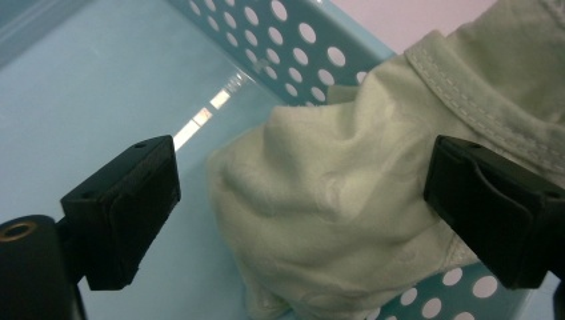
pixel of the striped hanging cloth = Not found.
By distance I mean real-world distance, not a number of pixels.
pixel (63, 119)–pixel (95, 54) distance = 4.7 centimetres.
distance camera to the cloth near (333, 200) = 8.9 centimetres.
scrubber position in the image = Scrubber not visible.
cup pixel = Cup not found.
pixel (68, 84) vs pixel (471, 156) farther = Pixel (68, 84).
